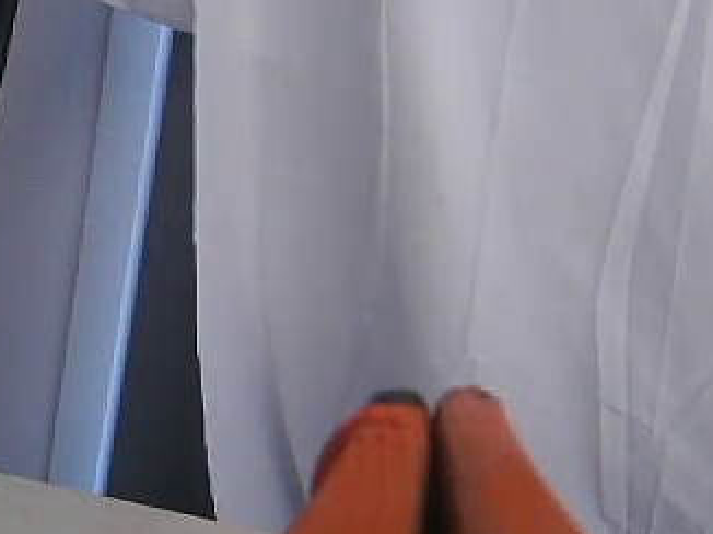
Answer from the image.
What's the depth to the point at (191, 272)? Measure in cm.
79
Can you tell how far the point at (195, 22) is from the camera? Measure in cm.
74
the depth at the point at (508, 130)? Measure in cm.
73
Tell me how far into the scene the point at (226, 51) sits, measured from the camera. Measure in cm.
75
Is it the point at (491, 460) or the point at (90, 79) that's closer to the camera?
point at (491, 460)
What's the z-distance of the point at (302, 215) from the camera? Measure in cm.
78
